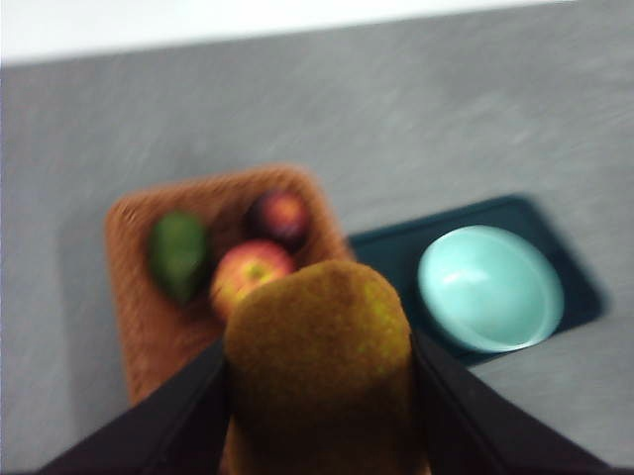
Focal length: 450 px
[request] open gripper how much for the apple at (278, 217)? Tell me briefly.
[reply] Close to 55 millimetres.
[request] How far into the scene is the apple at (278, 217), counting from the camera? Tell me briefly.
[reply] Maybe 403 millimetres.
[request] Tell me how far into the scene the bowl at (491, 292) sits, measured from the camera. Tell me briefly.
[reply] Close to 461 millimetres.
